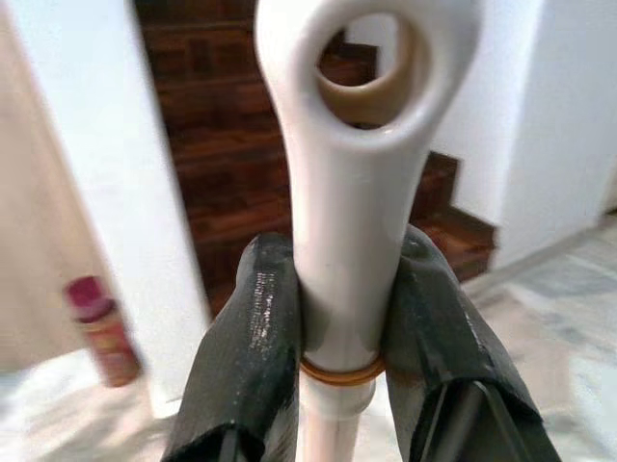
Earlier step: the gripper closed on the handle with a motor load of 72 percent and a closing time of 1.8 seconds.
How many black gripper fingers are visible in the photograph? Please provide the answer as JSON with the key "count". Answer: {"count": 2}
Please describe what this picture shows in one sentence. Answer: A black gripper is holding a white, glossy handle in front of a dark brown staircase, with white walls, a pale floor and a reddish bottle in the blurred background.
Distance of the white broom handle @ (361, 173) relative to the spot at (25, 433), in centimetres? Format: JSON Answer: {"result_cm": 114.4}
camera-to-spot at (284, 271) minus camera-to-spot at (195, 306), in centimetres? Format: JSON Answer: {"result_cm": -72.7}
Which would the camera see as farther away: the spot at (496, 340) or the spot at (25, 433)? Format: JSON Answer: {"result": "spot at (25, 433)"}
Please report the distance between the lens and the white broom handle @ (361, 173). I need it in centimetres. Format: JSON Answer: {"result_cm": 5.9}
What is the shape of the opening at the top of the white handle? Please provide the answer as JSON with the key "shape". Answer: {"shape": "round"}
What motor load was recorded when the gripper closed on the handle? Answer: The recorded motor load was 72 percent.
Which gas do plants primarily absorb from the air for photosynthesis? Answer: Carbon dioxide
